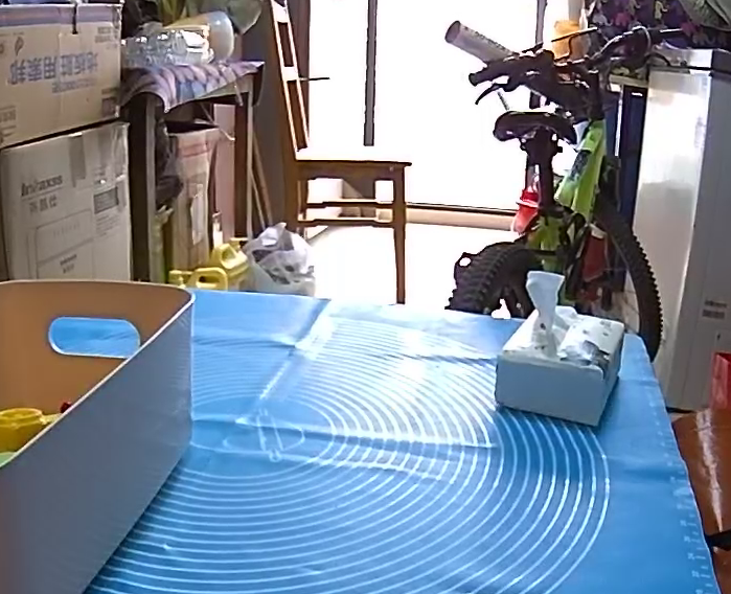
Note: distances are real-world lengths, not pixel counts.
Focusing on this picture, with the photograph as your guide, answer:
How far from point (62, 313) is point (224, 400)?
15.6 centimetres

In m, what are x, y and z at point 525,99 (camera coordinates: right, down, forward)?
(0.337, -0.435, 1.636)

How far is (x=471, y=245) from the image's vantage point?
307.4 cm

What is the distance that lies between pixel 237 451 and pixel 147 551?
0.134 meters

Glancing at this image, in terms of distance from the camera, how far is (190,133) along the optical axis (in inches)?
74.57

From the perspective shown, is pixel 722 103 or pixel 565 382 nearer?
pixel 565 382

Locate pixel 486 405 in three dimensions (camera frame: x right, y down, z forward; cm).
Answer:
(10.1, 8.9, 64.6)

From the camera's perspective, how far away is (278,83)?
219.9 cm

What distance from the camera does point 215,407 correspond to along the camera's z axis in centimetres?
63.3

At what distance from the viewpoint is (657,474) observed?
54.1 centimetres

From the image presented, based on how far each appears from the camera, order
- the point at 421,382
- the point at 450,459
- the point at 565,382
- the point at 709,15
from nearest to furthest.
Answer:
the point at 450,459, the point at 565,382, the point at 421,382, the point at 709,15

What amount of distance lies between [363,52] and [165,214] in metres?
1.832

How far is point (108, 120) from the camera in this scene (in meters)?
1.460

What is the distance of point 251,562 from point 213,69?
1605 millimetres

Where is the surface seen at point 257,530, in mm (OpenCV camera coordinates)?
(-67, 142, 462)

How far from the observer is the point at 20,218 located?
1201 millimetres

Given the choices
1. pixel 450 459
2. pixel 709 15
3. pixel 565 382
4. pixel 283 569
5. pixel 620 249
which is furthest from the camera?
pixel 709 15

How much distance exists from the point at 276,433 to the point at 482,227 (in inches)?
114.09

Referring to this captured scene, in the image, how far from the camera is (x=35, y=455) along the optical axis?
328 mm

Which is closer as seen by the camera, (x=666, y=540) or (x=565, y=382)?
(x=666, y=540)

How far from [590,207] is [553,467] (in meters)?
1.049

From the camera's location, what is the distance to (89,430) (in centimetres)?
37.9

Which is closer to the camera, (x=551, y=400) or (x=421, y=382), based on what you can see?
(x=551, y=400)
